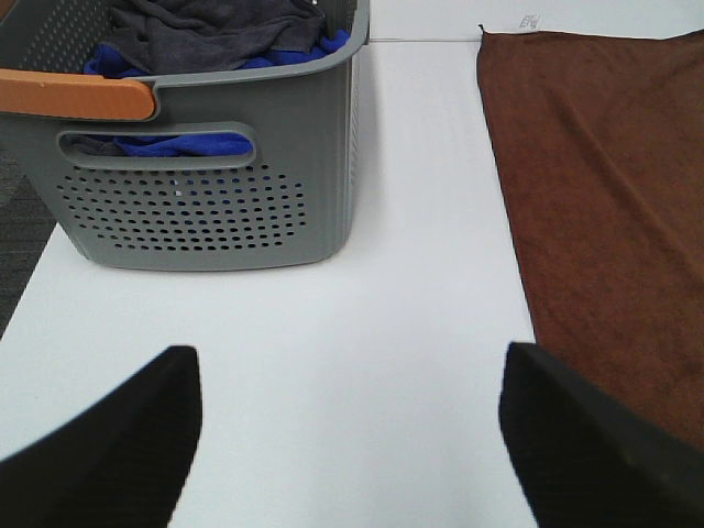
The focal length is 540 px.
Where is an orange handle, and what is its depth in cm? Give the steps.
Location: (72, 95)
Edge pixels: (76, 117), (79, 74)
Apparent size = sqrt((79 - 76)^2 + (117 - 74)^2) = 43 px
True size ≈ 2.4 cm
Distance from the camera = focal length * true size / apparent size = 540 * 2.4 / 43 = 30.1 cm
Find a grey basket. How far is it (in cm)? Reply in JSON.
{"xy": [220, 188], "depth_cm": 36.7}
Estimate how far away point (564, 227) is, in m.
0.474
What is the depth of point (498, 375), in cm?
38.3
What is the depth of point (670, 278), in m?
0.434
